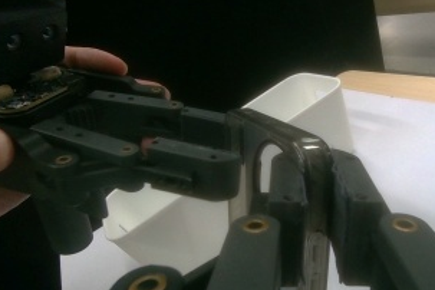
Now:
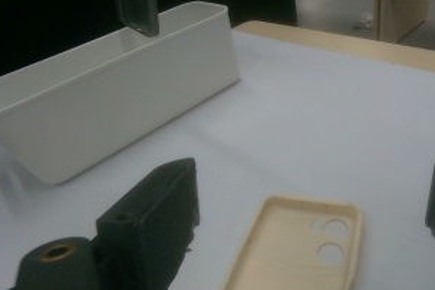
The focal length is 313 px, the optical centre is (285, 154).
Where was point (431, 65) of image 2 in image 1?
out of view
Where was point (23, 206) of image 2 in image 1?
out of view
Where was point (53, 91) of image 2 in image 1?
[178, 201]
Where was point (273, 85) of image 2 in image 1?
[396, 158]
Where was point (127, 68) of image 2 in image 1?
hidden
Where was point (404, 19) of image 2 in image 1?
out of view
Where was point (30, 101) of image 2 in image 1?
[159, 214]
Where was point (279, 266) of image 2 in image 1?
out of view
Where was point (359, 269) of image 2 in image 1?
out of view
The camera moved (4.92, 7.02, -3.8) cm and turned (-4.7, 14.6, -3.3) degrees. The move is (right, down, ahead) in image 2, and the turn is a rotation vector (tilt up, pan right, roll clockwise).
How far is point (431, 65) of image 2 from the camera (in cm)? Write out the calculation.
Match in image 1: out of view, so can't triangulate
Estimated depth ≈ 42.6 cm
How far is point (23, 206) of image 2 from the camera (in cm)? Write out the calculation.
Match in image 1: out of view, so can't triangulate
Estimated depth ≈ 31.1 cm
